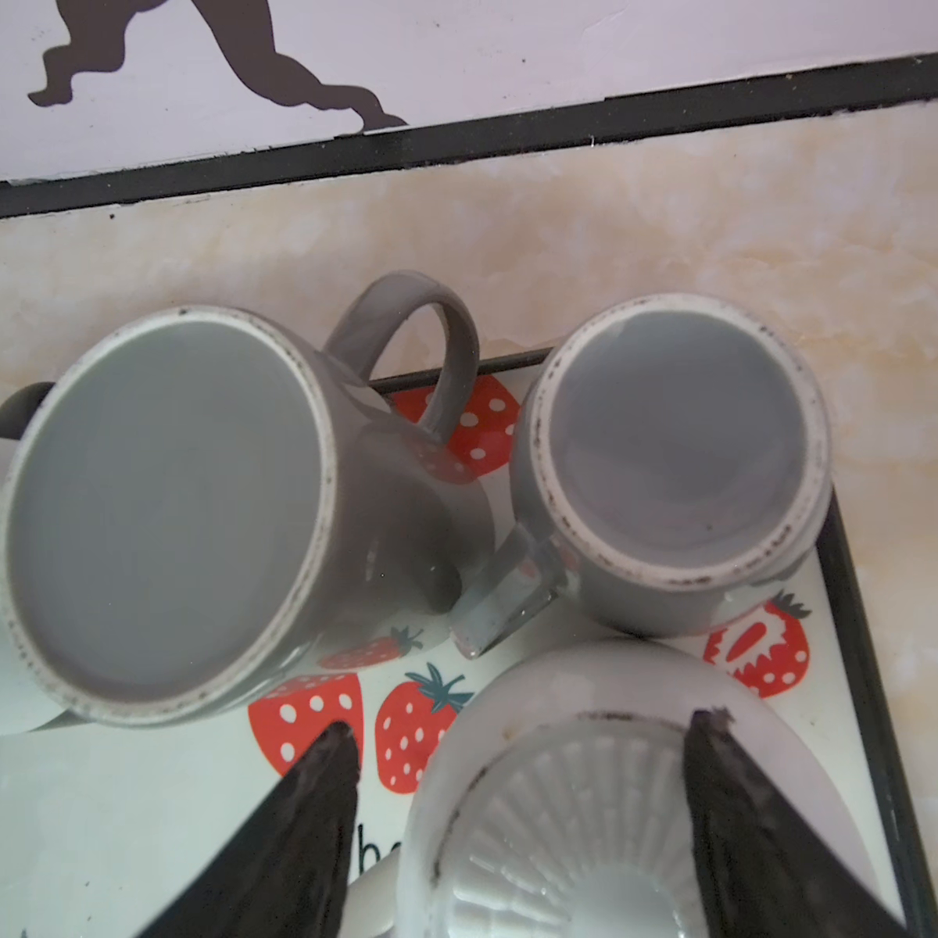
Is the mug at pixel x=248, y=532 closest to the left or right edge of the photo?
=> left
Scanning sideways across the image, starting from which edge, left or right, would the mug turn up later?
=> right
The strawberry tray at pixel x=66, y=825 sits toward which compass direction, east or west, if this photo was taken with the camera level and looking north?
=> west
